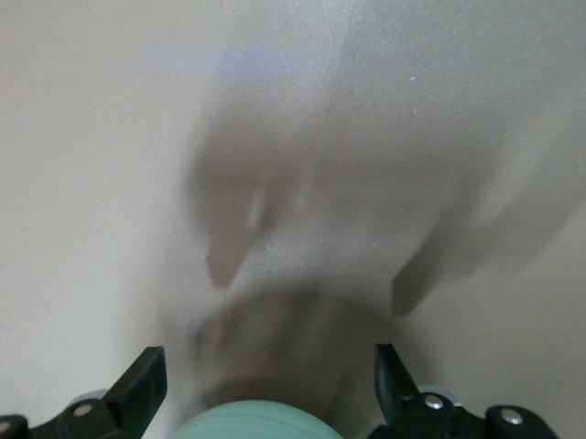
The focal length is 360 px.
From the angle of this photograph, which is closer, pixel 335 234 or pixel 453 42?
pixel 453 42

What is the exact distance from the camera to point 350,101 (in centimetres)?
13.7

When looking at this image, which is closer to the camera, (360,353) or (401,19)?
(401,19)

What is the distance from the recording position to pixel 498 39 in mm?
121

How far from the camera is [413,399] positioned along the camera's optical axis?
10.9 centimetres

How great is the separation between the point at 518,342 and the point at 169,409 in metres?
0.200

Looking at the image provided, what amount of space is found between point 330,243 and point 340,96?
63 millimetres

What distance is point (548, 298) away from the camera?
0.155m

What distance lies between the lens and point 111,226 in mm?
175

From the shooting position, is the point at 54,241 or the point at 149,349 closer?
the point at 149,349

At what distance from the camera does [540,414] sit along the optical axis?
0.587 feet

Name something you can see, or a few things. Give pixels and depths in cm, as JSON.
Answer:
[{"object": "blurred pale-green curve", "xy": [247, 422], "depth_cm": 16.5}]

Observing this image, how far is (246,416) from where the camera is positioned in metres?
0.169

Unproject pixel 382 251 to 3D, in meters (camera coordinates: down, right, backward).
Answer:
(0.014, 0.039, -0.158)

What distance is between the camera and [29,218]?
0.180 meters

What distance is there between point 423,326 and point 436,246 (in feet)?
0.140

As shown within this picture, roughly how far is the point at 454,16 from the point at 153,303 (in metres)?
0.187

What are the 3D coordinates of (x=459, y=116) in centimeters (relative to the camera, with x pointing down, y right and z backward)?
(-3.9, 6.2, -13.3)
